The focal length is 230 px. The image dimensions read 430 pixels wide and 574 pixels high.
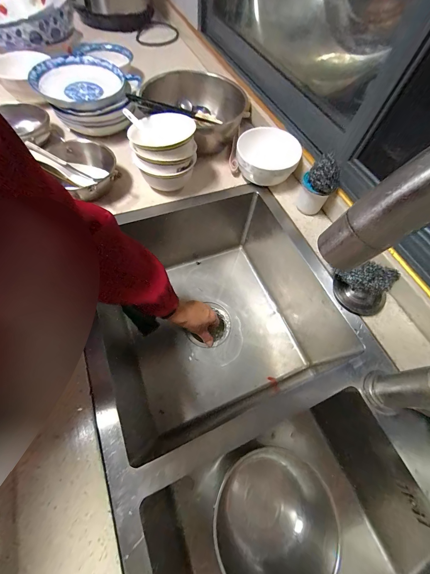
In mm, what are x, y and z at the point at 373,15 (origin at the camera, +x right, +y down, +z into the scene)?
(414, -708, 603)

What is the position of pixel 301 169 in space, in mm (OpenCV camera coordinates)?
(187, -253, 498)

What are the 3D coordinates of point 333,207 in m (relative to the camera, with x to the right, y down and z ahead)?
(0.235, -0.158, 0.459)

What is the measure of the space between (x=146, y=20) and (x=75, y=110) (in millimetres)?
712

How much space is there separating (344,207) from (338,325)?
22.6 cm

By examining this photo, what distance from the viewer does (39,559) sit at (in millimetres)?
223

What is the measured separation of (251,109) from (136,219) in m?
0.430

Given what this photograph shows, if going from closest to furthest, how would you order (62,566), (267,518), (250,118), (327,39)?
(62,566), (267,518), (250,118), (327,39)

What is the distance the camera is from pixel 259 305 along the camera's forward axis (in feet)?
1.871

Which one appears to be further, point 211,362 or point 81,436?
point 211,362

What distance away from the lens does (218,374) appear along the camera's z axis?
49.4 cm

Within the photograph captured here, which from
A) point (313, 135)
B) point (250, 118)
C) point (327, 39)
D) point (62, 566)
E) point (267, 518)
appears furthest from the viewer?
point (327, 39)

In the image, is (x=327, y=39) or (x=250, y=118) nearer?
(x=250, y=118)

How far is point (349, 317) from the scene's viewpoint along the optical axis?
37.8cm

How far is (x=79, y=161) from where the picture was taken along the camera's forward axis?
0.451 meters

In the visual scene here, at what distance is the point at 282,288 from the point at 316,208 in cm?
17.9

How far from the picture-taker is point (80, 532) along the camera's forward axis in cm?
23.6

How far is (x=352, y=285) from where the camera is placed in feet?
1.187

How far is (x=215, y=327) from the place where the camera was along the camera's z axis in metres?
0.533

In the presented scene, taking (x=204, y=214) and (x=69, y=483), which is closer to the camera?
(x=69, y=483)

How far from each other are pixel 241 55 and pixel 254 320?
0.704 meters

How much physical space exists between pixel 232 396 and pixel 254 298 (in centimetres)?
23.0

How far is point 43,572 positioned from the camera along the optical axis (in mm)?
219
